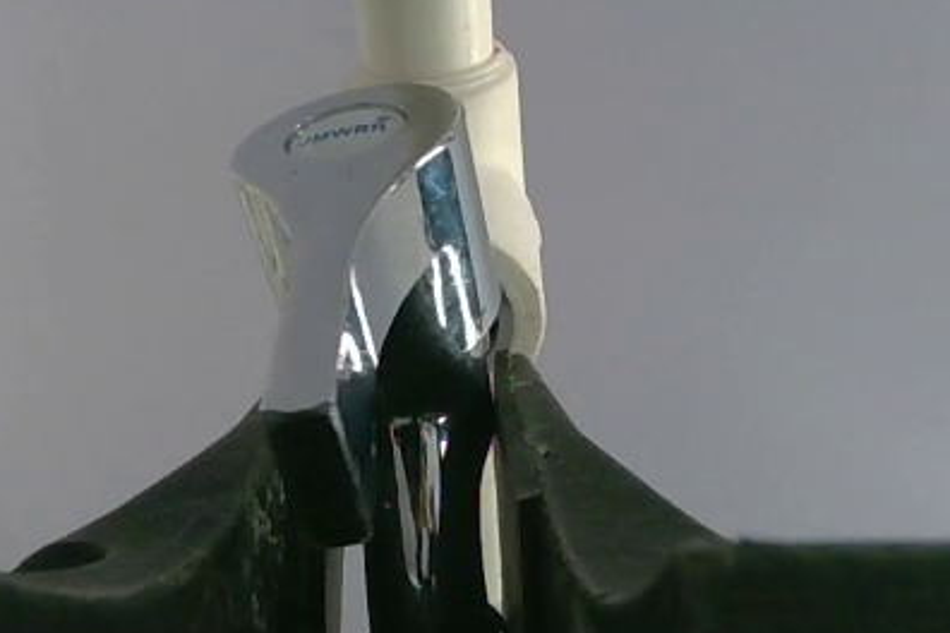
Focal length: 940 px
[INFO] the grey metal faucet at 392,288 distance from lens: 4 in
